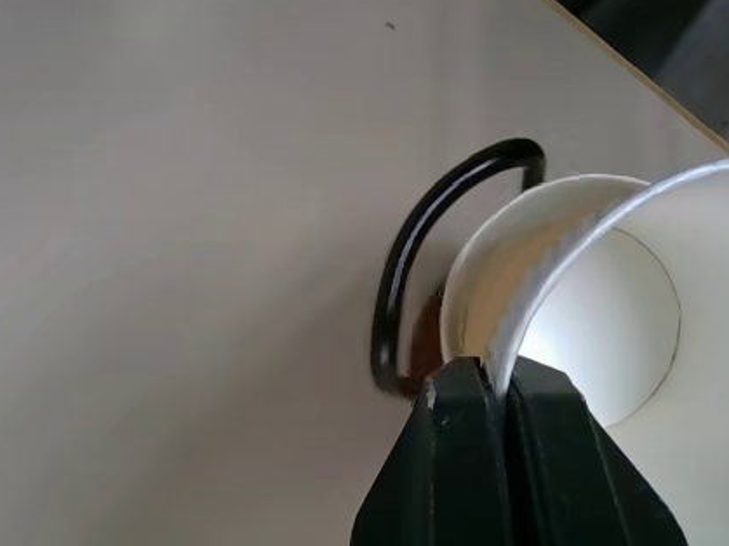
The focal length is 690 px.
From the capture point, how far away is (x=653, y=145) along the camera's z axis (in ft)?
0.887

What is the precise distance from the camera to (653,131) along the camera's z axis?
0.272 m

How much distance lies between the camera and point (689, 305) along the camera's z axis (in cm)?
15.3

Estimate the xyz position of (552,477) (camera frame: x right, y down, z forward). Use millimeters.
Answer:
(18, 20, 64)

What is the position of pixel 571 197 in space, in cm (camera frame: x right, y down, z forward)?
(5.0, -1.8, 16.4)

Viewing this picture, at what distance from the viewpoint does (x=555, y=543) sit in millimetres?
58

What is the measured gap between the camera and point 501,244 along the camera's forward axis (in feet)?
0.555

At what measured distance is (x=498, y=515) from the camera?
0.061m

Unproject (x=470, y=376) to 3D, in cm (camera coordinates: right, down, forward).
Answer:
(1.3, 1.3, 8.3)

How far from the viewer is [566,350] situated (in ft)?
0.542

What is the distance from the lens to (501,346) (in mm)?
86

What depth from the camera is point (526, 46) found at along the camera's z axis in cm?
29.3
